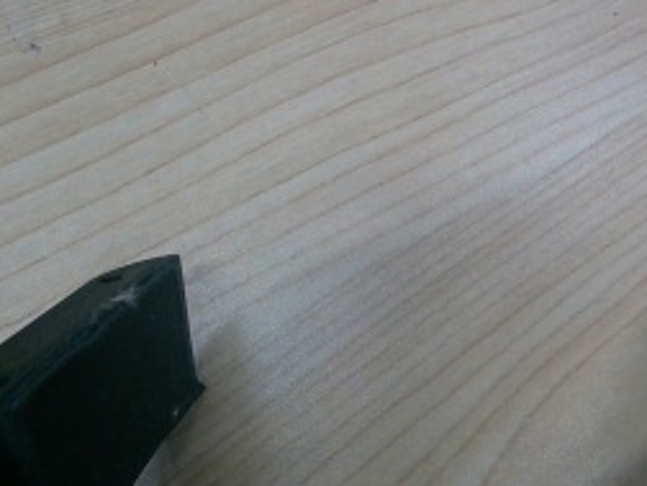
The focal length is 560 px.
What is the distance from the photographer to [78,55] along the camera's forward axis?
0.518 ft

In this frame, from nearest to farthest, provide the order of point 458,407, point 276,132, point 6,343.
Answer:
point 6,343 < point 458,407 < point 276,132

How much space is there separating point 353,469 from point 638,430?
6.1 centimetres

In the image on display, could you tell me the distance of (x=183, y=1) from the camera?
6.38 inches

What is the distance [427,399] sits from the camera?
11.6 cm

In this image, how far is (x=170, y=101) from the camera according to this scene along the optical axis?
15.1 cm

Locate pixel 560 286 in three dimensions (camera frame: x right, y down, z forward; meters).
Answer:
(0.056, 0.010, 0.123)

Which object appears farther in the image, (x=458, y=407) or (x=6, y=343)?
(x=458, y=407)

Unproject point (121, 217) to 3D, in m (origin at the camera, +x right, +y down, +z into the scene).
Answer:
(-0.046, -0.006, 0.138)

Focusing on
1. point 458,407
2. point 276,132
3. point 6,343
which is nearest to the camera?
point 6,343

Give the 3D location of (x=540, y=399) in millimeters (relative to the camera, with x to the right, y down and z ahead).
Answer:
(47, 34, 114)

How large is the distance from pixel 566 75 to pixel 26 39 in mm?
145

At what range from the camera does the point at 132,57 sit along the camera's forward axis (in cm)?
15.7

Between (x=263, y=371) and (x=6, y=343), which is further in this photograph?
(x=263, y=371)

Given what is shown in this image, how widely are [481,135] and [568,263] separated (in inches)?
1.58

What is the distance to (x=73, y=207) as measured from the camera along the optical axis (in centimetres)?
14.0

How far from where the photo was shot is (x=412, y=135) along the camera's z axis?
0.14 metres

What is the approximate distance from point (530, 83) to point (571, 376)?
0.08 meters

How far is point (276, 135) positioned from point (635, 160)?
0.09 meters

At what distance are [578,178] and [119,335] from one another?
11.2 centimetres

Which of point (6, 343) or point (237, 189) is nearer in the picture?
point (6, 343)

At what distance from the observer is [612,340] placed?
0.12 meters

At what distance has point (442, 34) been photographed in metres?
0.15
